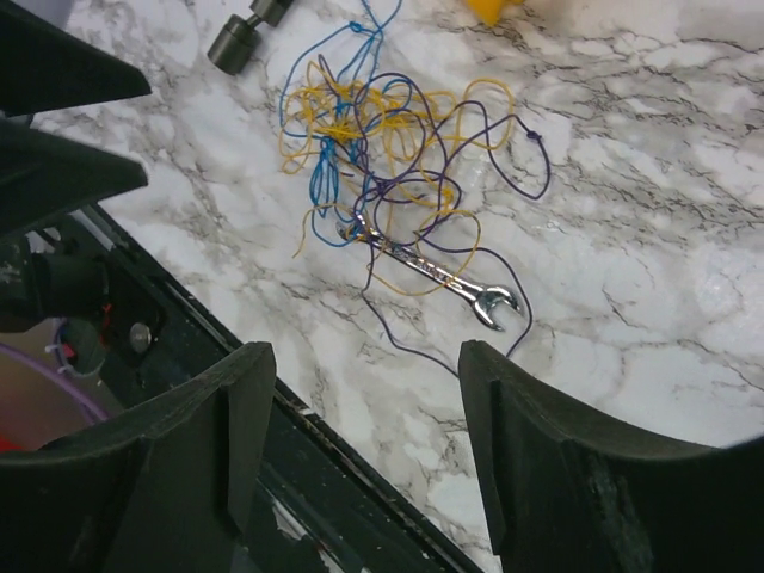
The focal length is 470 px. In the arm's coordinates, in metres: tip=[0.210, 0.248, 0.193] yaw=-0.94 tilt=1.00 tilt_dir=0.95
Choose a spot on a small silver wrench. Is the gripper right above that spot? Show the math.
Small silver wrench: pixel (484, 299)
Spot straight below the gripper: (496, 331)
Offset right in the image ≈ -0.008 m
Offset up in the image ≈ 0.022 m
Image right, in the arm's axes = (cos(yaw), sin(yaw)) = (cos(-0.94), sin(-0.94)) = (0.590, -0.808)
Image up, in the arm's axes = (-sin(yaw), cos(yaw)) = (0.808, 0.590)
Move = offset right × image right + offset up × image up = -0.008 × (0.590, -0.808) + 0.022 × (0.808, 0.590) = (0.013, 0.019) m
Goal = tip + move = (0.210, 0.248) + (0.013, 0.019) = (0.223, 0.267) m
Length of the move = √(0.013² + 0.019²) = 0.023 m
Lined up (within 0.02 m)? 0.023 ≥ 0.02, so no
